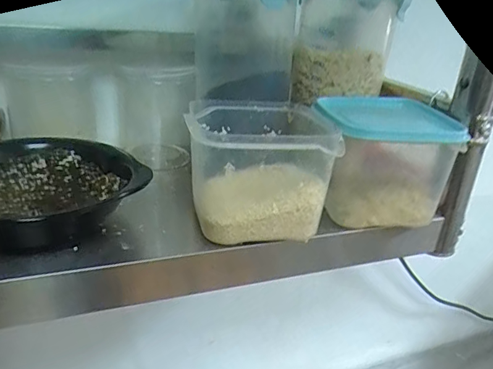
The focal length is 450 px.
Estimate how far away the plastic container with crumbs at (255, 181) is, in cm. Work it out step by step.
Edges: (191, 150), (345, 150)
True size ≈ 12.7 cm
Apparent size = 345 - 191 = 154 px
Depth = focal length · true size / apparent size = 450 · 12.7 / 154 = 37.1 cm
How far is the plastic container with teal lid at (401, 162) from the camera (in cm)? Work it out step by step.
Edges: (319, 98), (427, 224)
True size ≈ 15.4 cm
Apparent size = √((427 - 319)² + (224 - 98)²) = 166 px
Depth = focal length · true size / apparent size = 450 · 15.4 / 166 = 41.7 cm
